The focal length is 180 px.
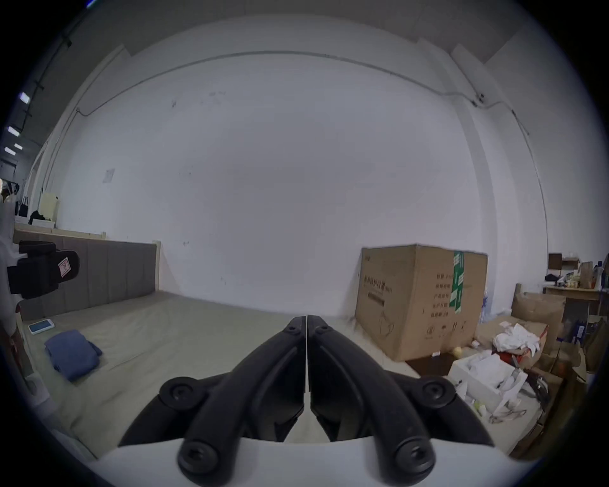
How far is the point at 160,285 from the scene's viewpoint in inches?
43.59

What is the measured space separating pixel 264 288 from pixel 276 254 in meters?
0.24

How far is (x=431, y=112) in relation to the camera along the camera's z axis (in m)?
1.28

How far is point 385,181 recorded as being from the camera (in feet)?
3.99

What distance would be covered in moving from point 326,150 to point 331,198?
38.6 cm

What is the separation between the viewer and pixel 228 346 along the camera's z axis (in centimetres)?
59.7

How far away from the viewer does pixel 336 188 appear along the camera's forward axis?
1201mm

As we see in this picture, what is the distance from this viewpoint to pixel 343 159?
47.85 inches

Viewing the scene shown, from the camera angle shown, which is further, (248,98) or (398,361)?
(248,98)

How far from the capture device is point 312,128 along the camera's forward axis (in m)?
1.22

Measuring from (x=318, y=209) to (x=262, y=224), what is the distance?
39.2cm

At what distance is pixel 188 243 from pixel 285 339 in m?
1.35

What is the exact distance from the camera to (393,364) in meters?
0.56

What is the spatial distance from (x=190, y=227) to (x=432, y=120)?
2.49m

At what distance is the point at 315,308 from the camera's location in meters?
1.16

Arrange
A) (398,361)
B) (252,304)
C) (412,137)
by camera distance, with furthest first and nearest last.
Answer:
(412,137) → (252,304) → (398,361)

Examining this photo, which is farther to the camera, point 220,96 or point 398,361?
point 220,96

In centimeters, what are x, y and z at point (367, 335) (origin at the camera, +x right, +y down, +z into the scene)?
(34.1, 49.3, 85.0)

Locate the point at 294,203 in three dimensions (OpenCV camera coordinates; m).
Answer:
(-0.068, -0.268, 1.184)

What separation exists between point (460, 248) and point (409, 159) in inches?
35.95

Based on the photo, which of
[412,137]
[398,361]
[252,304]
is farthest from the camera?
[412,137]

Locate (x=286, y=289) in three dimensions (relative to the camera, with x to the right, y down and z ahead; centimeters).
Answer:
(-11.7, 30.0, 115.8)
